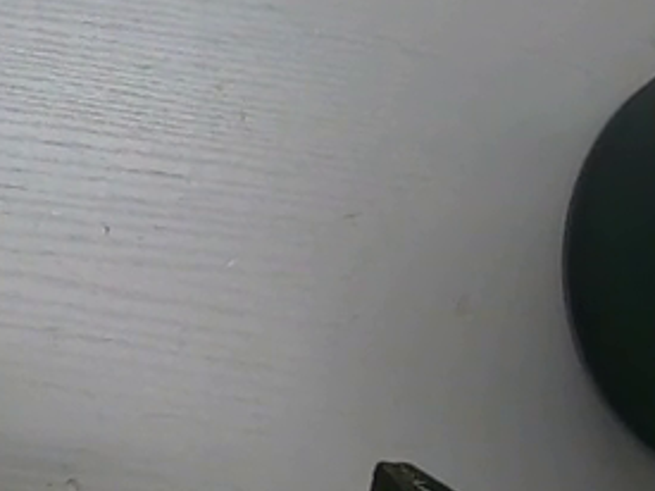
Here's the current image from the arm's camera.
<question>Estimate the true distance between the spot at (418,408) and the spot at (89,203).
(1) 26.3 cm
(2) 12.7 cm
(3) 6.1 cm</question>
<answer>2</answer>
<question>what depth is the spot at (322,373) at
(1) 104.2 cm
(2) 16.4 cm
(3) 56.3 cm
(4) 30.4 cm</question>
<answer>4</answer>
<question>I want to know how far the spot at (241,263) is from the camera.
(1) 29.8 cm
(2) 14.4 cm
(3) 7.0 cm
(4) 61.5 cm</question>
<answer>1</answer>
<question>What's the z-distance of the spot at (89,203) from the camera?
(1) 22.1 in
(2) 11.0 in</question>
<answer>2</answer>
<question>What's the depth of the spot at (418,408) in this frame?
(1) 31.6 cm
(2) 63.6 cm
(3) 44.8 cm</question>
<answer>1</answer>
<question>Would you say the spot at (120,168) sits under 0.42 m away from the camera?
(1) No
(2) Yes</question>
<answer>2</answer>
